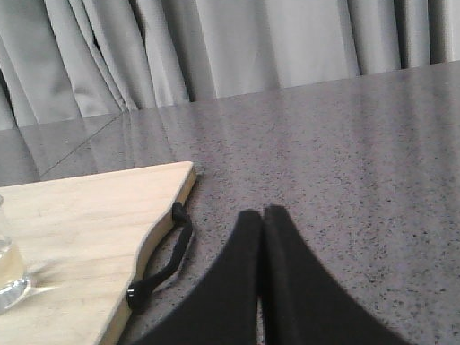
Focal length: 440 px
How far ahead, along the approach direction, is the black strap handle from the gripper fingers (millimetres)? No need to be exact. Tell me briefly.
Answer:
About 117 millimeters, forward only.
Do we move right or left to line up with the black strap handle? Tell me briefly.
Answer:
For the black strap handle, it's left.
